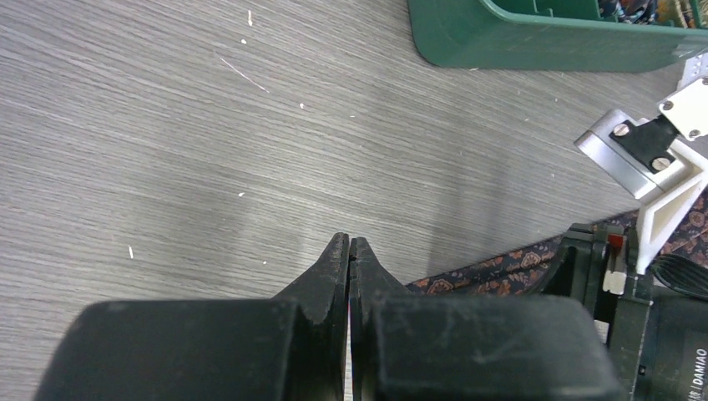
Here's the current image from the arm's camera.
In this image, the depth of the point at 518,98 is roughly 30.8 centimeters.
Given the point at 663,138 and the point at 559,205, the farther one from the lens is the point at 559,205.
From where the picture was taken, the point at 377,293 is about 8.6 centimeters away.
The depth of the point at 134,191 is 20.7 centimeters.
